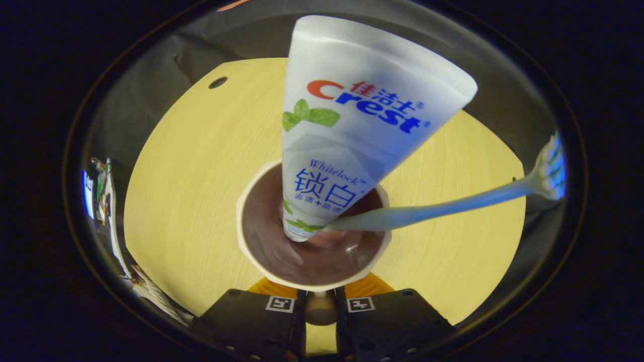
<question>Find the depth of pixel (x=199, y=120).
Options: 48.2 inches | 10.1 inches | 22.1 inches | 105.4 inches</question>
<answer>10.1 inches</answer>
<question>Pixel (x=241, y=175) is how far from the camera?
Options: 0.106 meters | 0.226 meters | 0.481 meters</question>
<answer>0.226 meters</answer>
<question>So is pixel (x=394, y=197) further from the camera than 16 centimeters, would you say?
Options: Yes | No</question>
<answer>Yes</answer>
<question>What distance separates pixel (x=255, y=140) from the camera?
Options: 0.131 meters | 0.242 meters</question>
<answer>0.242 meters</answer>
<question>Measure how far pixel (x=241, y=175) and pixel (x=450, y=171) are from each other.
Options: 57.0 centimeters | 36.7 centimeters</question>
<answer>36.7 centimeters</answer>
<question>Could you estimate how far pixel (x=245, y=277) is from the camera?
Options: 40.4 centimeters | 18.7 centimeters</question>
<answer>18.7 centimeters</answer>
